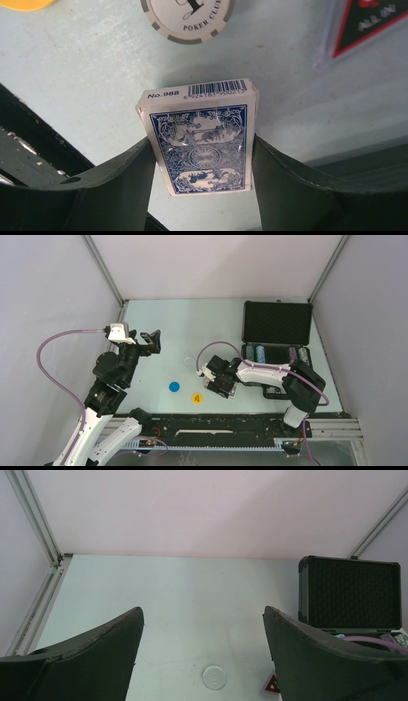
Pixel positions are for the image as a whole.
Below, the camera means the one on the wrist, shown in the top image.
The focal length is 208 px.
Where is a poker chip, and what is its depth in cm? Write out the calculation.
Location: (187, 19)
Edge pixels: (150, 22), (226, 22)
Size in pixels = 226 − 150 = 76 px
Actual size ≈ 3.4 cm
Depth = focal length × actual size / size in pixels = 208 × 3.4 / 76 = 9.3 cm
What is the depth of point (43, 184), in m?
0.19
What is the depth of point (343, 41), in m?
0.12
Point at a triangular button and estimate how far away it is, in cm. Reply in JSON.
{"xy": [366, 19], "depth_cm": 11.1}
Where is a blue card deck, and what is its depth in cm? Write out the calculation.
Location: (199, 145)
Edge pixels: (151, 143), (254, 134)
Size in pixels = √((254 − 151)² + (143 − 134)²) = 103 px
Actual size ≈ 6.1 cm
Depth = focal length × actual size / size in pixels = 208 × 6.1 / 103 = 12.3 cm
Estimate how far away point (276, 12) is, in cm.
11.5
